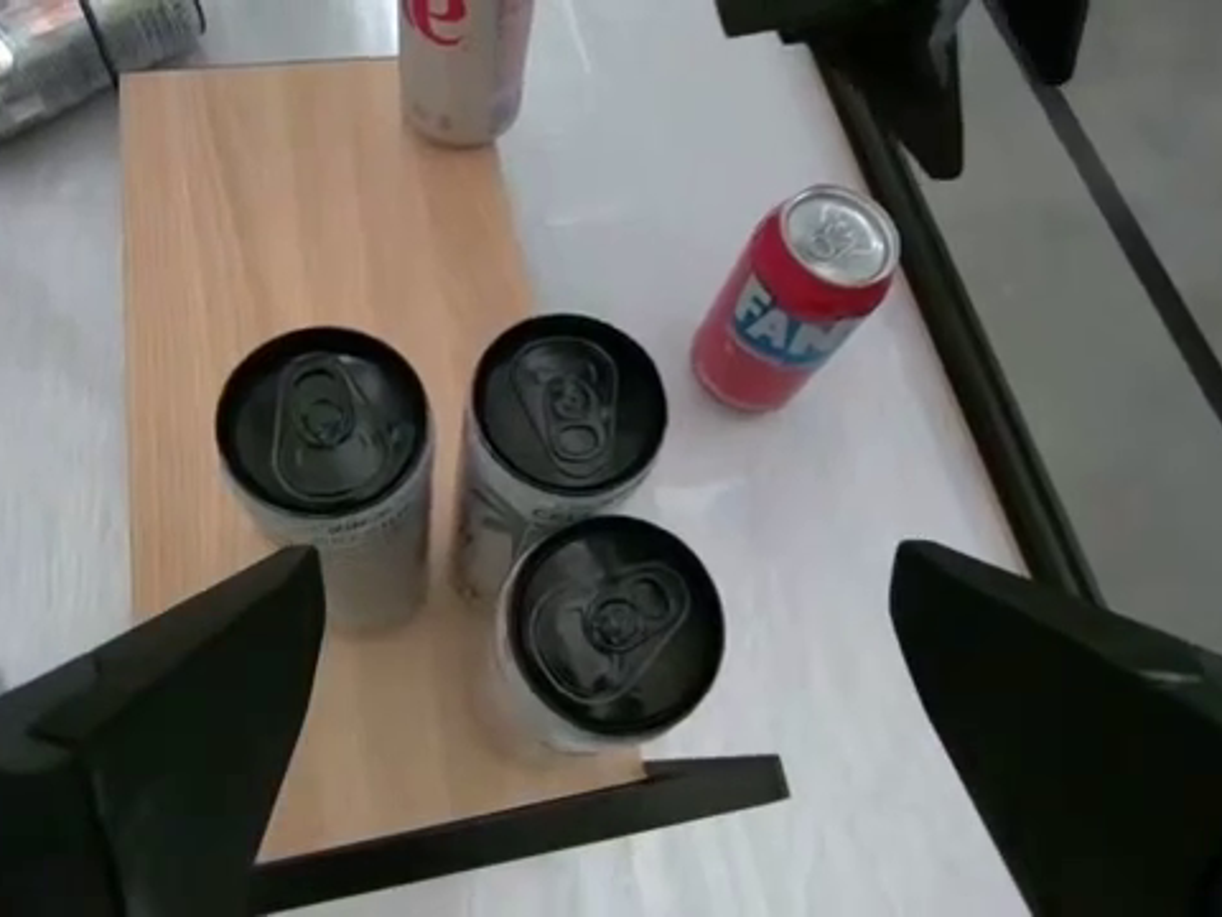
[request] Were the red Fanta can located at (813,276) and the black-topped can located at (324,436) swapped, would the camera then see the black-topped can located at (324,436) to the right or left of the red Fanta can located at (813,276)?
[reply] right
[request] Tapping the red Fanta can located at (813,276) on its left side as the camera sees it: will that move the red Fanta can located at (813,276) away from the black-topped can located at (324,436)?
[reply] yes
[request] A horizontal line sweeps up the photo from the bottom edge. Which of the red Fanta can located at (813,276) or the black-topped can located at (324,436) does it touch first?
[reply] the black-topped can
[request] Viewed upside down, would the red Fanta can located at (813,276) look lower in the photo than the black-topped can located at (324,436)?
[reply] yes
